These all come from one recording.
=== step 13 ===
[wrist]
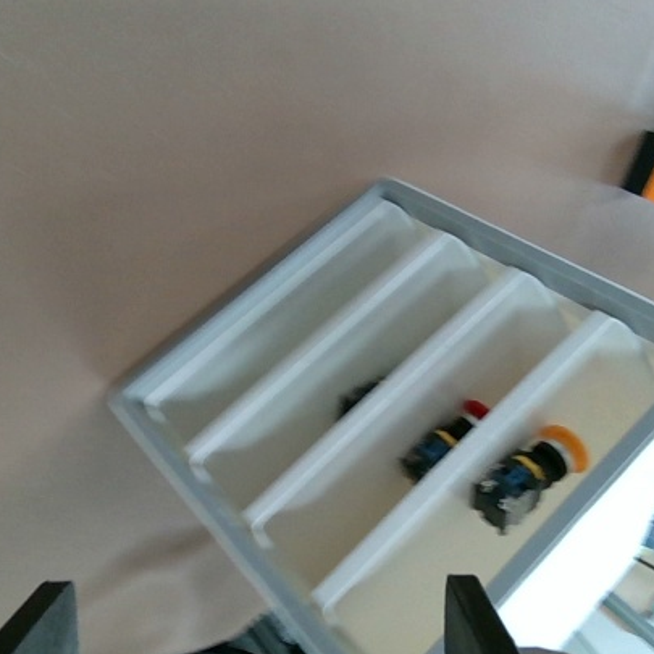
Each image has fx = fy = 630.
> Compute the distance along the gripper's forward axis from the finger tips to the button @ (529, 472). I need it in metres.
0.246
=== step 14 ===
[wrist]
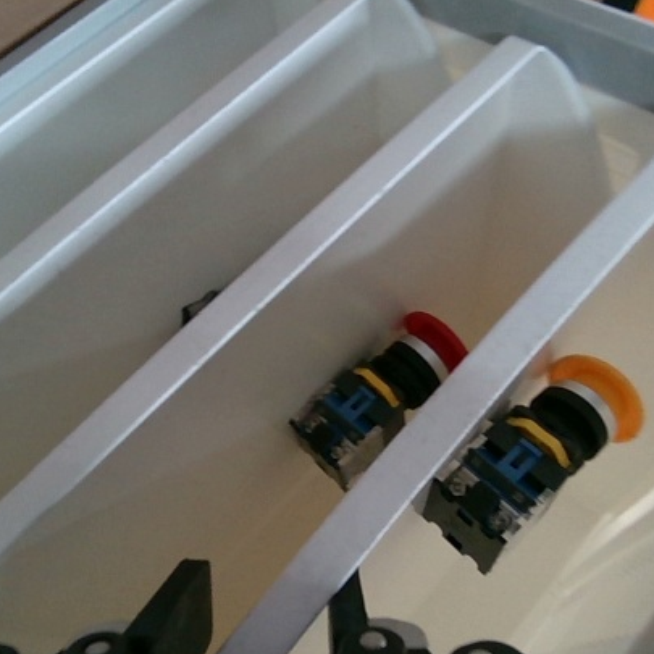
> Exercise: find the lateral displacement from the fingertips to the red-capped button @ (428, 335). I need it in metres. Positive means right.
0.062
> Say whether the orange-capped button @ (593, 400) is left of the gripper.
No.
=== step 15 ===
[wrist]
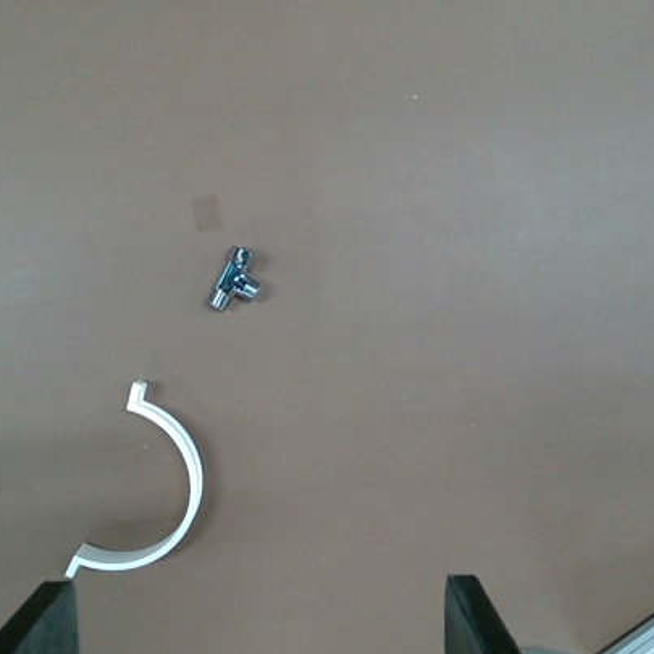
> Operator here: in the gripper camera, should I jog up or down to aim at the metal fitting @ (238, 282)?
up
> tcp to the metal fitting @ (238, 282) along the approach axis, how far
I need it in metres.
0.409
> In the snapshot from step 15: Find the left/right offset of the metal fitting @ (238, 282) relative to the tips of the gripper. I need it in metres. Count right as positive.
-0.049
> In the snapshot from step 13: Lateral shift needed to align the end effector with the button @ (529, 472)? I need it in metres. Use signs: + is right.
0.158
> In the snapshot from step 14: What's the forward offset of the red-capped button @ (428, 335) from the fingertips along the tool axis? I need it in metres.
0.103
